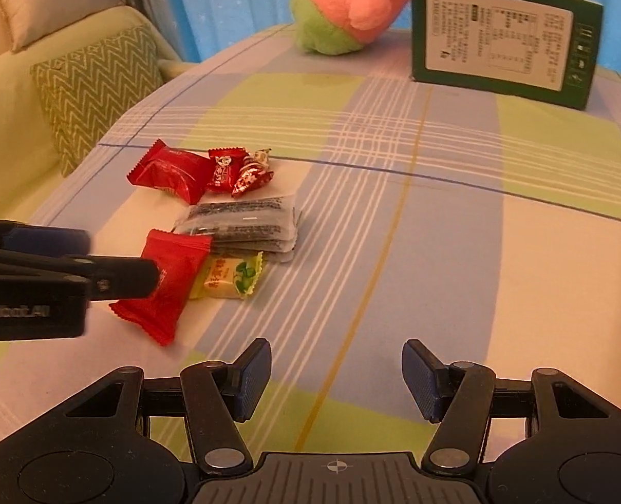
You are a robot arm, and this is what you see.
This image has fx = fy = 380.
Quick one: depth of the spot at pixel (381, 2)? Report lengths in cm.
37.0 cm.

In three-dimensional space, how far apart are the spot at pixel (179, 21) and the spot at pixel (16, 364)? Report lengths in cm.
131.5 cm.

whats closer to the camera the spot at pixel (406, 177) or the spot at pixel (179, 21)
The spot at pixel (406, 177).

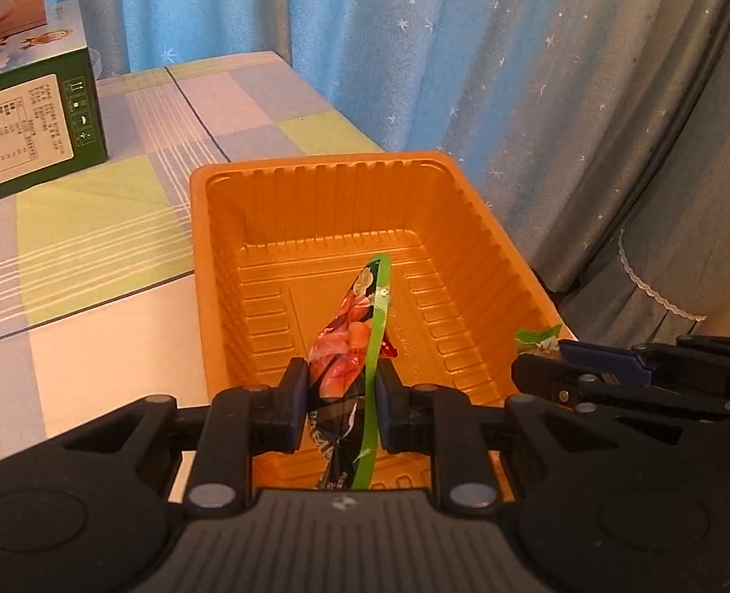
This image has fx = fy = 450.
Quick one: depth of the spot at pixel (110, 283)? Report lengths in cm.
30.3 cm.

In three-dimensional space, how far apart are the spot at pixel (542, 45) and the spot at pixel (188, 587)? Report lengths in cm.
100.6 cm.

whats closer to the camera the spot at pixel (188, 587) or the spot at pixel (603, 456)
The spot at pixel (188, 587).

